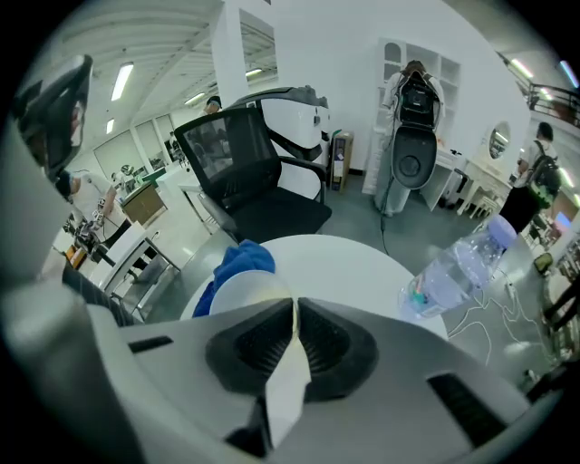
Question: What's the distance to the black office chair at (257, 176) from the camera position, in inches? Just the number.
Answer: 29.4

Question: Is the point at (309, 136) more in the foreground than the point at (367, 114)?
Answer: yes

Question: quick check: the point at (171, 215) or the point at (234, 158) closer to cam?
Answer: point at (234, 158)

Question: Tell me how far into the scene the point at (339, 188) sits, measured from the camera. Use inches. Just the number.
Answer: 61.8

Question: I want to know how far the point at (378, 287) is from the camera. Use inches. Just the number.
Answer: 8.5

